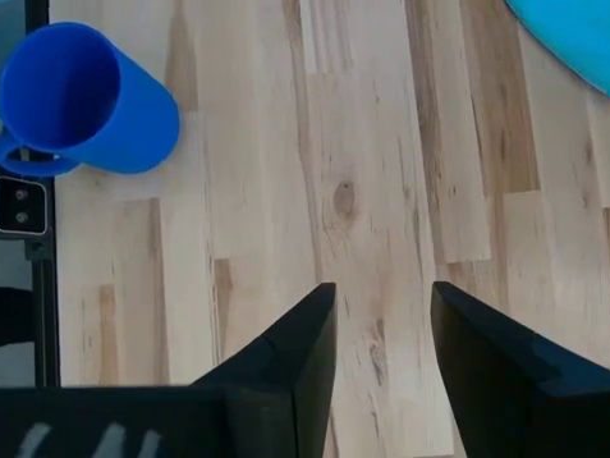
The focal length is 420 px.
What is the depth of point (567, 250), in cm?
32.1
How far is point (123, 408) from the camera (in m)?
0.035
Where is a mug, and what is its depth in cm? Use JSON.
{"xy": [87, 100], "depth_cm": 32.9}
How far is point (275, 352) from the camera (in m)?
0.067
